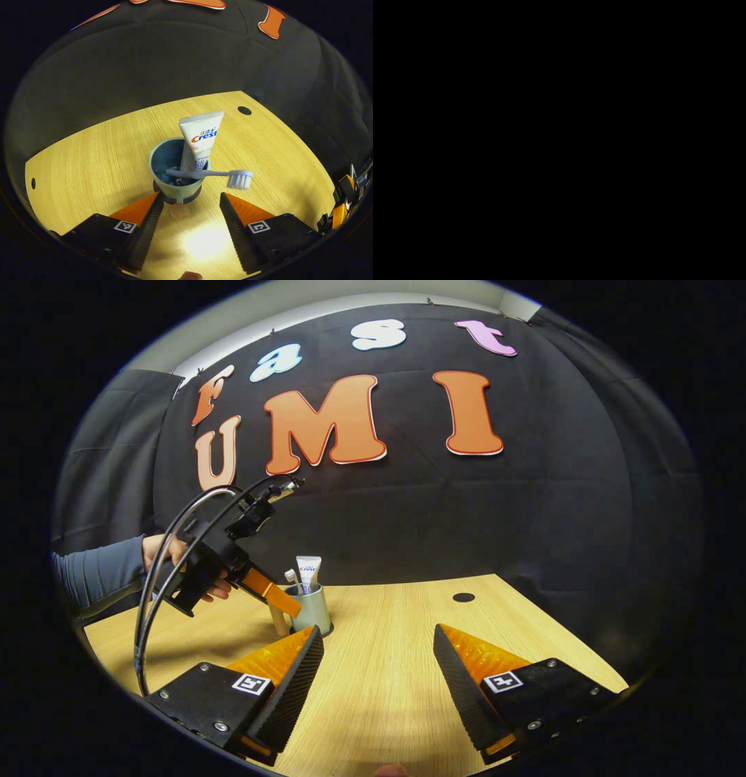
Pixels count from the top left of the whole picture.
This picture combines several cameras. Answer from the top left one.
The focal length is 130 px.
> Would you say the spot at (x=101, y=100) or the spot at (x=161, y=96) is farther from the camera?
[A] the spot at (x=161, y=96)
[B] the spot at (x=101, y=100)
[A]
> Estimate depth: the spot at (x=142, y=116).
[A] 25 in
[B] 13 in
[B]
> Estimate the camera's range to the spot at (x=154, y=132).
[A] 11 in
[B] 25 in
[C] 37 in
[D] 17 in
[A]
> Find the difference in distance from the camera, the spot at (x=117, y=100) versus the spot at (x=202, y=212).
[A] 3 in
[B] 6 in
[A]
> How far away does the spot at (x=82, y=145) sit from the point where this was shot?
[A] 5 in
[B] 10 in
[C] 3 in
[B]
